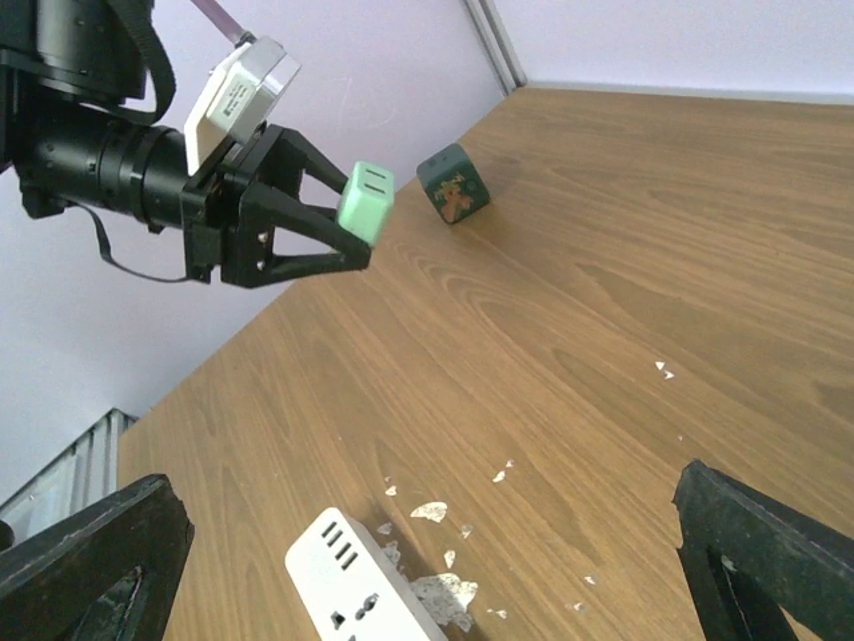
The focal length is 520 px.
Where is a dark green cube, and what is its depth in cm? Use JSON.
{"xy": [453, 184], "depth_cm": 53.6}
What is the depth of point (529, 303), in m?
0.426
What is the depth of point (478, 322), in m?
0.443
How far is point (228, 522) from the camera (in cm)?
43.8
